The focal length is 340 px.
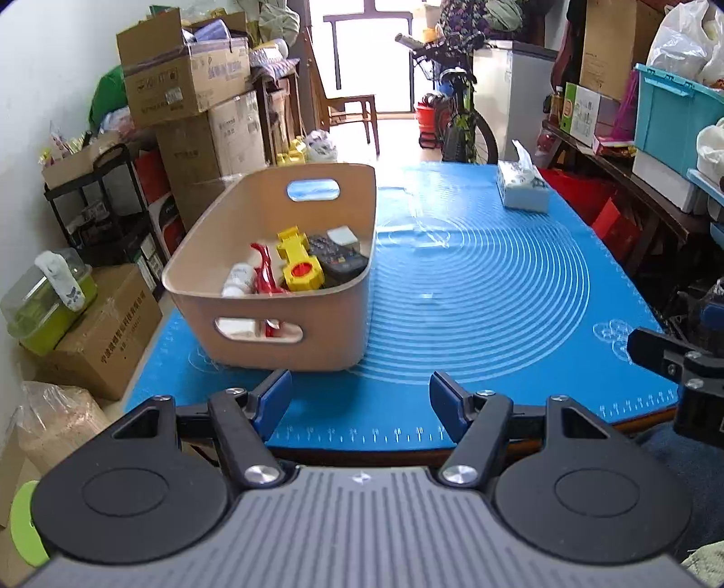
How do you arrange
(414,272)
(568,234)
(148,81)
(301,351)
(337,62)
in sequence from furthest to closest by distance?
(337,62)
(148,81)
(568,234)
(414,272)
(301,351)

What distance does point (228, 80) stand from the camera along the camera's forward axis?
0.950 meters

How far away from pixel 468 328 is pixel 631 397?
0.217m

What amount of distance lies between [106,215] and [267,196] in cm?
86.1

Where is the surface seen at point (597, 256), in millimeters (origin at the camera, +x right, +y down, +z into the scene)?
(396, -69, 473)

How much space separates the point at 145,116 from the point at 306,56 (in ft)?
4.387

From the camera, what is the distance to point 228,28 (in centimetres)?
94.6

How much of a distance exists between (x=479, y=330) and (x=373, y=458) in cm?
18.9

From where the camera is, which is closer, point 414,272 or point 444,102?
point 414,272

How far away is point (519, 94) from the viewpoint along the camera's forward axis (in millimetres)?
1302

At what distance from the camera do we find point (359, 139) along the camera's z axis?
7.882 ft

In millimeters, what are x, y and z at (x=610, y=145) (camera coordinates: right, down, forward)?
(833, -512, 831)

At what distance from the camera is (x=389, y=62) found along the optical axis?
8.915 ft

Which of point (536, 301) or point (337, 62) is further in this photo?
point (337, 62)

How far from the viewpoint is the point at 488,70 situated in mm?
1516

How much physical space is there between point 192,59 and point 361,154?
5.168 ft

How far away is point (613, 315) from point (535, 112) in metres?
1.433

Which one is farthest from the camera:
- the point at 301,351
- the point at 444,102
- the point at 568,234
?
the point at 444,102

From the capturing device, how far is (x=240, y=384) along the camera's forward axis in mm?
334

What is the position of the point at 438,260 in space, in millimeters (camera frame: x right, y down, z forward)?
(107, -53, 479)

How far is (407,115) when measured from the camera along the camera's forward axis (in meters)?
3.005

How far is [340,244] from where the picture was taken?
0.471m

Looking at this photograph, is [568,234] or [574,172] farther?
[574,172]
